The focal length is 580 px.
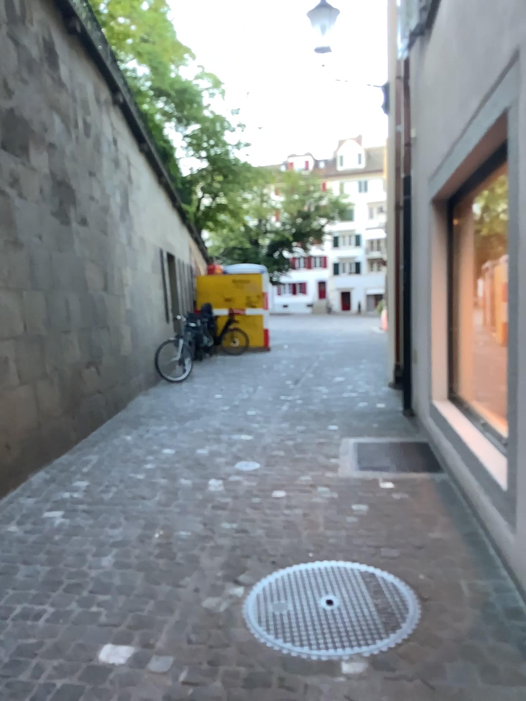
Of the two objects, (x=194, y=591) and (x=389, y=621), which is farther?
(x=194, y=591)

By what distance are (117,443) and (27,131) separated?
259 centimetres

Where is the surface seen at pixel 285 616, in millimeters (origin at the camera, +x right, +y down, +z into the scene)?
(92, 1092, 2307)

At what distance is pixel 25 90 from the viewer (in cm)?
440

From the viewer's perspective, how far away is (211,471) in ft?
13.8

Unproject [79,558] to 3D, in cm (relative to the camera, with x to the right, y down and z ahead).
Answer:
(-90, 106, 284)

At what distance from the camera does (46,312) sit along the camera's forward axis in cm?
463

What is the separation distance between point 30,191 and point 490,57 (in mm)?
3342

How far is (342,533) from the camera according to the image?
3.08 m

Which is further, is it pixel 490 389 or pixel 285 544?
pixel 490 389

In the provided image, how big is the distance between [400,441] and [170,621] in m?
3.05

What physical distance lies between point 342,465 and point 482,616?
80.9 inches

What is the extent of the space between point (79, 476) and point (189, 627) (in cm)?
207

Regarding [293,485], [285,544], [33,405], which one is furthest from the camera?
[33,405]

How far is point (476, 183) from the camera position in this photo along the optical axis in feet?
12.0

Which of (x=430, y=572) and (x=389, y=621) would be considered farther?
(x=430, y=572)

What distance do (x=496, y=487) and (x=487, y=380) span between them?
35.1 inches

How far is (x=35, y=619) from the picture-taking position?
2.31 m

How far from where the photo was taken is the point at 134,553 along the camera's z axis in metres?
2.90

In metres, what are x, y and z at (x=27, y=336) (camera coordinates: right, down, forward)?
(-1.74, -0.04, 4.29)

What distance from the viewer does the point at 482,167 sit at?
3.37 metres

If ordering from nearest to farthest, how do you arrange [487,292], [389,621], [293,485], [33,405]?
[389,621] < [487,292] < [293,485] < [33,405]

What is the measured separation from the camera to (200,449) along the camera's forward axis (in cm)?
478
